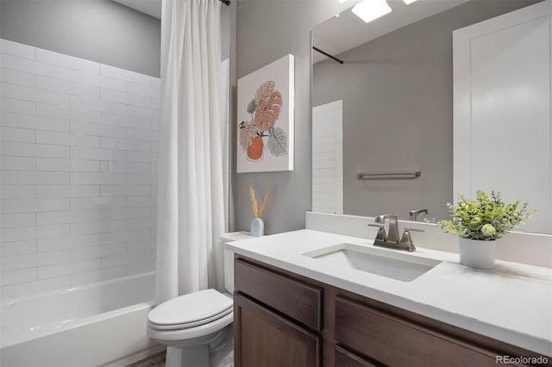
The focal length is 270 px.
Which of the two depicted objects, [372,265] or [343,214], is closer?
[372,265]

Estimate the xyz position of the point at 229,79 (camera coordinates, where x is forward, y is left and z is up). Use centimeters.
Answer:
(217, 37, 84)

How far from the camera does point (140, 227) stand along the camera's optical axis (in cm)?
251

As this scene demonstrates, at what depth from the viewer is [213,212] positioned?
196 centimetres

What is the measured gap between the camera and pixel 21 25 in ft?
6.50

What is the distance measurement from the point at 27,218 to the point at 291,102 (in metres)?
2.10

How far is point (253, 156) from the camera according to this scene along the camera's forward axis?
1.96m

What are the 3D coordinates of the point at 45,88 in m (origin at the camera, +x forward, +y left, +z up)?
(2.07, 1.77, 0.73)

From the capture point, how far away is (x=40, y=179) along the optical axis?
2029 mm

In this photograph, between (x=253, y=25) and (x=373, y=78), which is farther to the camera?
(x=253, y=25)

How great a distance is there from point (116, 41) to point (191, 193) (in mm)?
1706

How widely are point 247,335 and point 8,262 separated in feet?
6.39

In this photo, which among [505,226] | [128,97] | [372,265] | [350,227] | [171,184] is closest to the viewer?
[505,226]

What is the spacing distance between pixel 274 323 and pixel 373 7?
1505 mm

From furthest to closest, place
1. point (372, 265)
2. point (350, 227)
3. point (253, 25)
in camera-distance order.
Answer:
point (253, 25) → point (350, 227) → point (372, 265)

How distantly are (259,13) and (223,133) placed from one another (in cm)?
92

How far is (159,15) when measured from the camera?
2.60 metres

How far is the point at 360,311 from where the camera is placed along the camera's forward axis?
0.73 meters

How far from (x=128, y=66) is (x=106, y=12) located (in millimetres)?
451

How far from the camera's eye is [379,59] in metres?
1.29

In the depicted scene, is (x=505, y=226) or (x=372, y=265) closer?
(x=505, y=226)

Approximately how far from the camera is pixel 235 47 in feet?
7.29

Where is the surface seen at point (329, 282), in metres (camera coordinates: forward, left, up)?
(0.81, -0.16, -0.30)
